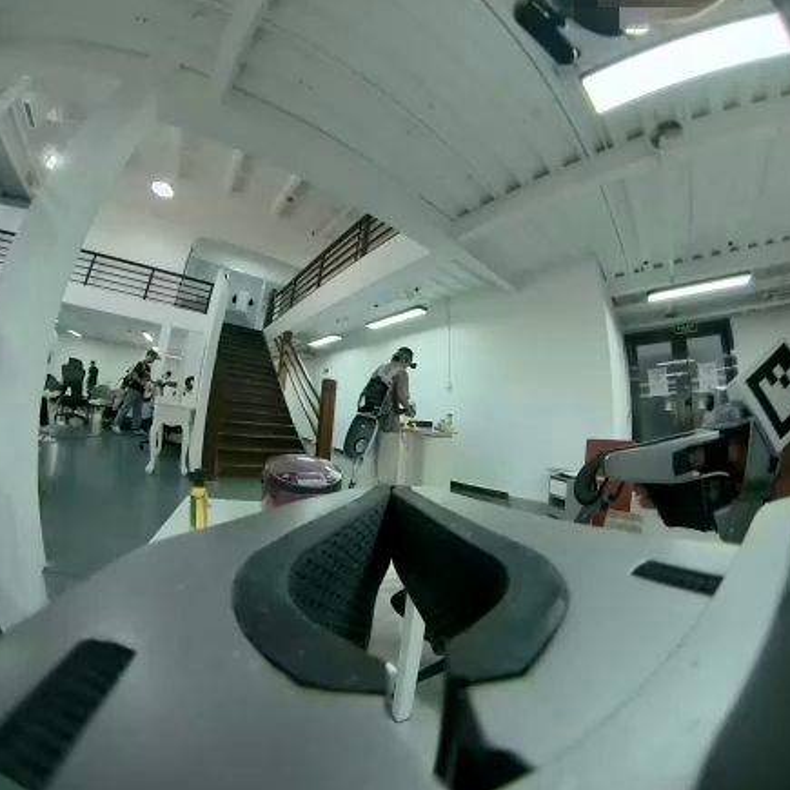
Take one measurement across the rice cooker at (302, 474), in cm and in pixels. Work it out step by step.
Physical span ≈ 23.6 cm
Opposite edges: (262, 485), (335, 466)
Span in the image = √((335 − 262)² + (485 − 466)²) = 75 px
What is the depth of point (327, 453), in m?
3.341
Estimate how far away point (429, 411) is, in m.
3.779
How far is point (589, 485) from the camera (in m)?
0.641
